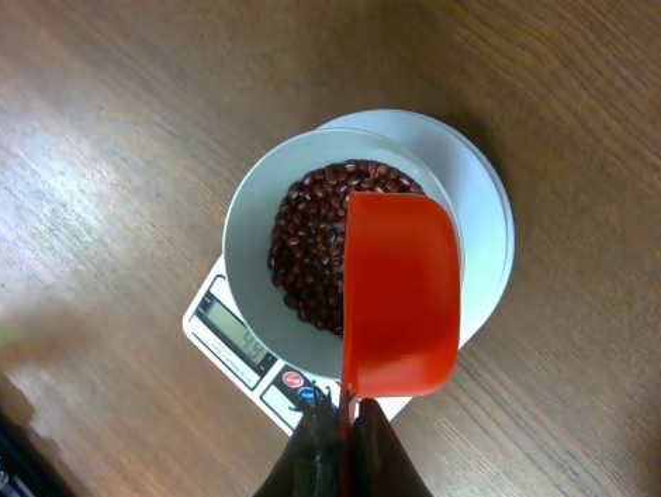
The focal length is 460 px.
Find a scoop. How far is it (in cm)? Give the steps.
Location: (401, 255)
Endpoints: (344, 320), (458, 323)
Size in the image = sqrt((458 - 344)**2 + (323 - 320)**2) = 114 px
True size ~ 2.6 cm
Distance = focal length * true size / size in the image = 460 * 2.6 / 114 = 10.5 cm
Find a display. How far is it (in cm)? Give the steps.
Location: (220, 316)
Endpoints: (209, 307), (262, 359)
Size in the image = sqrt((262 - 209)**2 + (359 - 307)**2) = 74 px
True size ~ 5.2 cm
Distance = focal length * true size / size in the image = 460 * 5.2 / 74 = 32.3 cm
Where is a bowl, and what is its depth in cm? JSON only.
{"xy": [307, 347], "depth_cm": 24.1}
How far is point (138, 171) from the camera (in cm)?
34.3
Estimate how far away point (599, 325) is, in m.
0.26
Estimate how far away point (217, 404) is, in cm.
34.7
